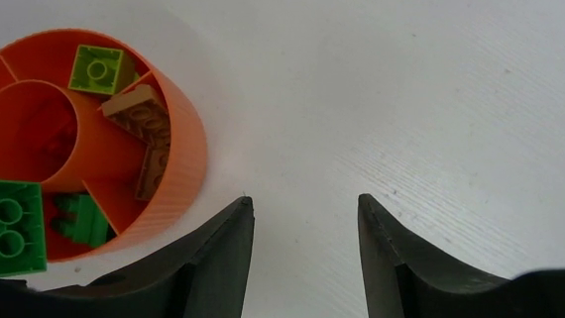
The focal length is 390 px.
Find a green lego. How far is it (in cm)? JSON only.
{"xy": [23, 244], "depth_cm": 19.1}
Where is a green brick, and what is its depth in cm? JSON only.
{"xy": [102, 70], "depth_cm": 26.9}
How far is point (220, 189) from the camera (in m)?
0.330
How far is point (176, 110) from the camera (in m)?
0.252
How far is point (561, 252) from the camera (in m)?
0.315
